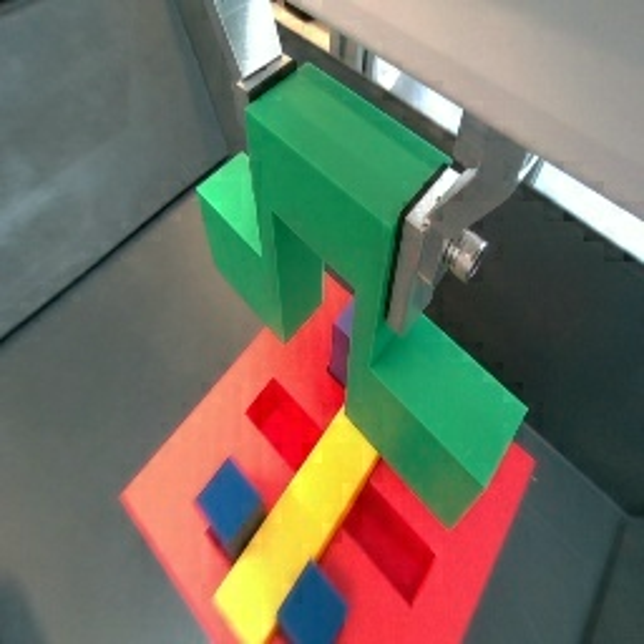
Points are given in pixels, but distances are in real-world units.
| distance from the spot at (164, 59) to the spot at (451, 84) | 51 cm |
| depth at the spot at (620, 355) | 29 cm |
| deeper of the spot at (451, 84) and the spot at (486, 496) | the spot at (486, 496) |
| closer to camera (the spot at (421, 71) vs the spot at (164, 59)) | the spot at (421, 71) |
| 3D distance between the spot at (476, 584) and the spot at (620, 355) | 17 cm |
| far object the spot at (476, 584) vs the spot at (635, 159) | the spot at (476, 584) |
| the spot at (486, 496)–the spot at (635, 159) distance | 28 cm |
